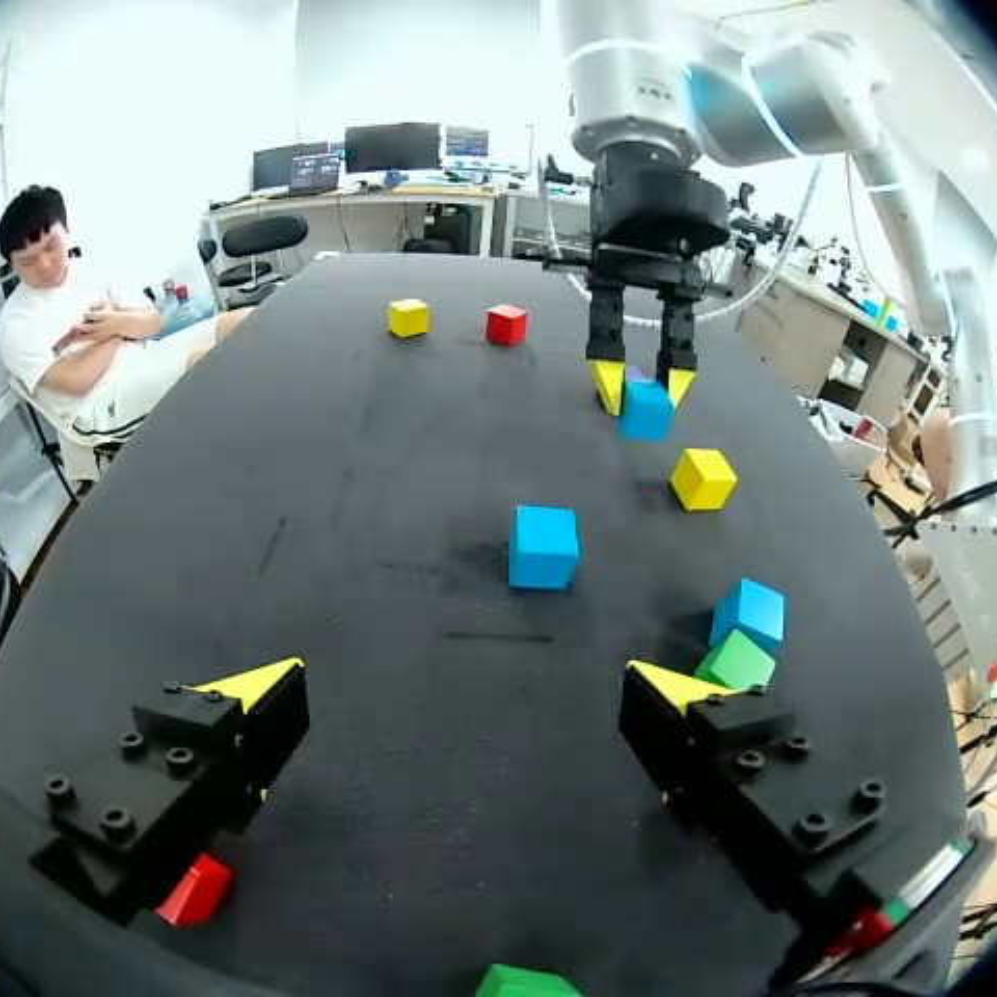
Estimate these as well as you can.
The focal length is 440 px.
(1) A box must be placed so both the blue cube at (541, 559) and the yellow cube at (703, 478) are to its right in the image. Which one should it sit just beside, the blue cube at (541, 559) or the yellow cube at (703, 478)?
Solution: the blue cube
(2) A person faces the camera. To push the blue cube at (541, 559) toward the green cube at (736, 663), which way should they slide it, their left or right?
Solution: left
(3) Is the green cube at (736, 663)'s pixel column index in the image higher than the red cube at (505, 316)'s?
Solution: yes
(4) After rotating the photo 90 degrees counterclockwise, is the red cube at (505, 316) higher or lower than the yellow cube at (703, 478)?
Solution: lower
(5) Suppose the image is mirrored top-to-bottom; is the yellow cube at (703, 478) then positioned higher in it than the green cube at (736, 663)?
Solution: no
